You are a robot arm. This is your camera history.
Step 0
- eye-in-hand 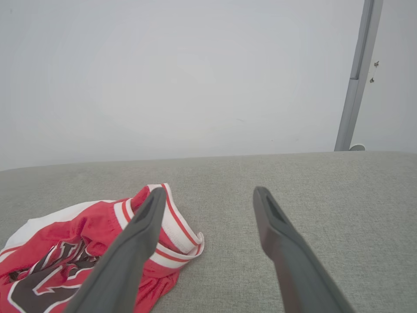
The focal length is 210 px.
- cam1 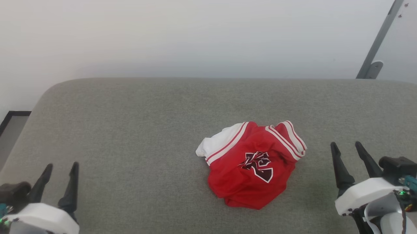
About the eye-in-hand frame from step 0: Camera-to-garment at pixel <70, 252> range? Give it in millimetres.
195 mm
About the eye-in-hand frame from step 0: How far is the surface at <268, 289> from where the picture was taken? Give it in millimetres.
210 mm
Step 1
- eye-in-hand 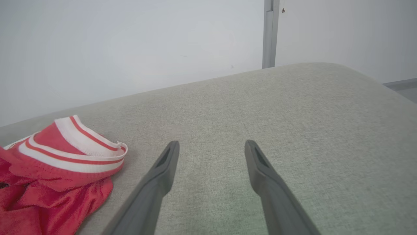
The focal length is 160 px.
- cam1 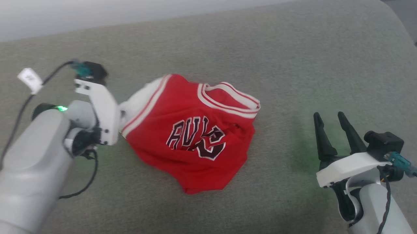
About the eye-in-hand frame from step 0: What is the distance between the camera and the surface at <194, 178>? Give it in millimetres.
378 mm
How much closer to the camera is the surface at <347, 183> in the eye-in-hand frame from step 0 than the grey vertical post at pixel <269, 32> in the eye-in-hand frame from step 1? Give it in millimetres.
210 mm
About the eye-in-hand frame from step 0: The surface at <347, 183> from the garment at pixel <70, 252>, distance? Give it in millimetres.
367 mm
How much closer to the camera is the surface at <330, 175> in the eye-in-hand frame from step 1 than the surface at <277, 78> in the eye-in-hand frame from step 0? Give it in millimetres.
369 mm
